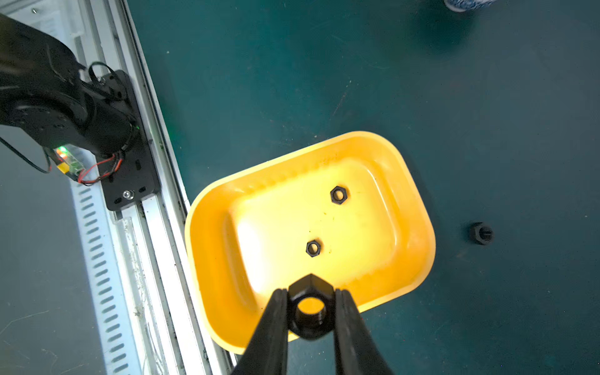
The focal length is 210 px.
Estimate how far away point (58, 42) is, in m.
0.206
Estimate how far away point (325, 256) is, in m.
0.278
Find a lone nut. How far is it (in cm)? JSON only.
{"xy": [481, 232], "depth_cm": 27.9}
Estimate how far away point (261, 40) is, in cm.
35.7
